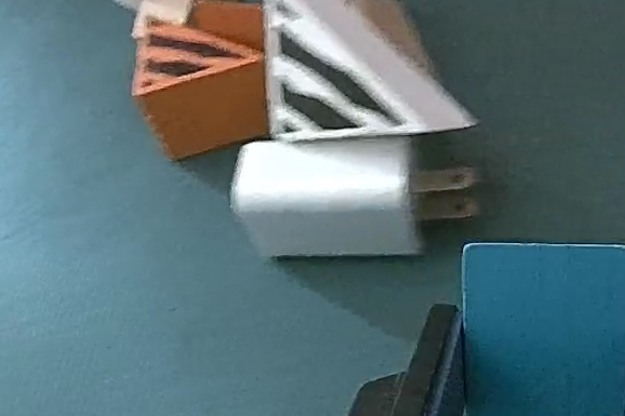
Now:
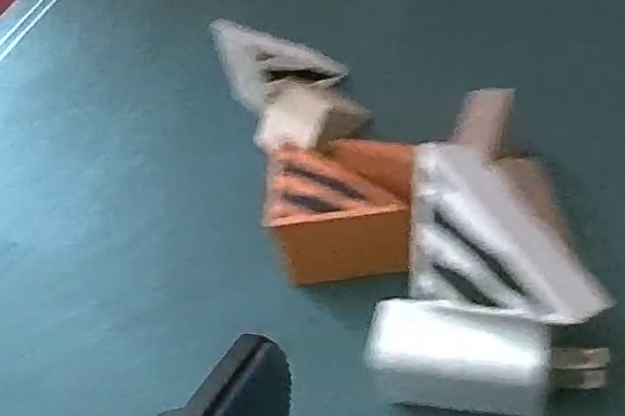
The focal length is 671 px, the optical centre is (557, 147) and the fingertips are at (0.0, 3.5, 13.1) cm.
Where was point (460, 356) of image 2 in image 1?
[321, 189]
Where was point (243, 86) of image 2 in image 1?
out of view
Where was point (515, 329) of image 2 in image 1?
[371, 149]
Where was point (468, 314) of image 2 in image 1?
[324, 141]
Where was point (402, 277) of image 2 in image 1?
[267, 125]
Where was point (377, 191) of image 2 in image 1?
[239, 48]
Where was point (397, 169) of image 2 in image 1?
[255, 22]
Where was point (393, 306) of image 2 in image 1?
[253, 147]
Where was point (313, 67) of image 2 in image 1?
out of view
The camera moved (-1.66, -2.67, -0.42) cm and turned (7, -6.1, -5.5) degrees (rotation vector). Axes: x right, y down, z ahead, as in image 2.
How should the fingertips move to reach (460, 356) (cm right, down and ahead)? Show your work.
Match in image 1: (321, 189)
Lens distortion: too large to triangulate
Estimated depth ≈ 15.1 cm
Right of the camera ≈ -2.3 cm
Down from the camera ≈ 4.9 cm
Offset = (right, down, depth) - fingertips = (-2.3, 4.9, 15.1) - (0.0, 3.5, 13.1) = (-2.3, 1.4, 2.0) cm
Between the fingers? no
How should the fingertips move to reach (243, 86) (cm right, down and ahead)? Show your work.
Match in image 1: out of view, so can't triangulate
Estimated depth ≈ 24.6 cm
Right of the camera ≈ -12.5 cm
Down from the camera ≈ -2.4 cm
Offset = (right, down, depth) - fingertips = (-12.5, -2.4, 24.6) - (0.0, 3.5, 13.1) = (-12.5, -5.9, 11.5) cm
Between the fingers? no
